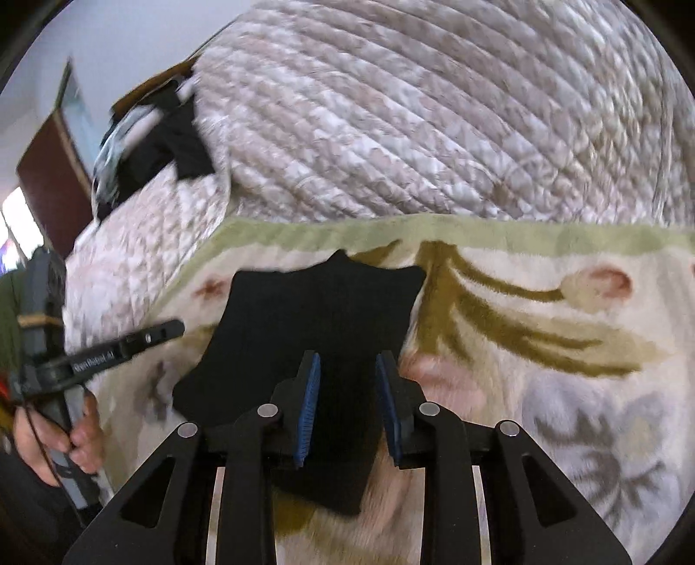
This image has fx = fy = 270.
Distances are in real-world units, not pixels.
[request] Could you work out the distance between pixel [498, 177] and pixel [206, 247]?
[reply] 46.6 cm
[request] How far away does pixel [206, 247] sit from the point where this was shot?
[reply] 41.9 cm
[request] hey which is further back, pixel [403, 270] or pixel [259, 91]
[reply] pixel [259, 91]
